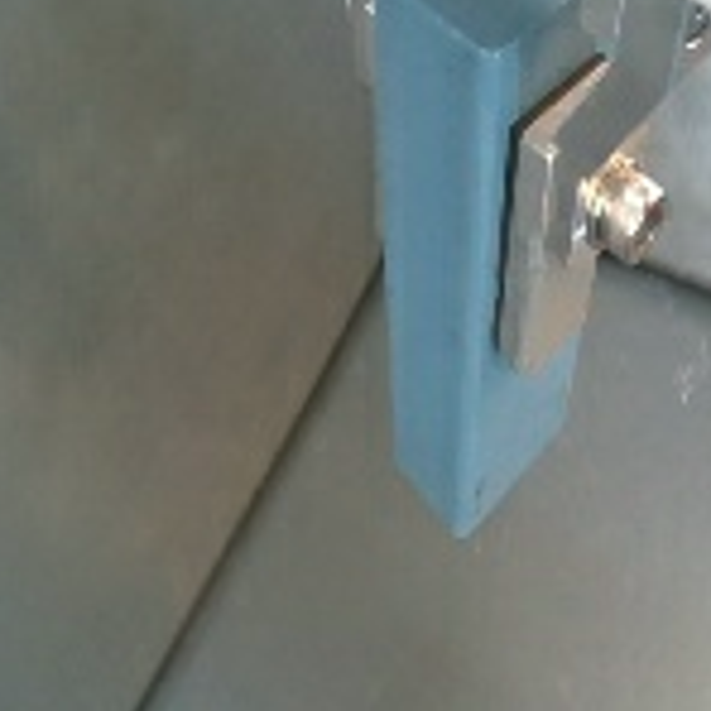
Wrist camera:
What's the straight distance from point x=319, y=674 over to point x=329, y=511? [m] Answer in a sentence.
The distance is about 0.054 metres.
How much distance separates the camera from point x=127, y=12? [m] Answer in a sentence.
The depth is 0.302 metres.
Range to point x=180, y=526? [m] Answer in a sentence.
I'd say 0.282 metres.
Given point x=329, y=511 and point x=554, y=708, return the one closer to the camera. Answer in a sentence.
Point x=554, y=708 is closer to the camera.
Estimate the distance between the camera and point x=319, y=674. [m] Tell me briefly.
Maybe 0.270 metres.
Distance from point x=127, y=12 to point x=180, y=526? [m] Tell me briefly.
roughly 0.148 metres
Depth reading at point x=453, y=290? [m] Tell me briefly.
About 0.150 metres from the camera.
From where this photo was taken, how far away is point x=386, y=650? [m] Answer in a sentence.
I'd say 0.273 metres.
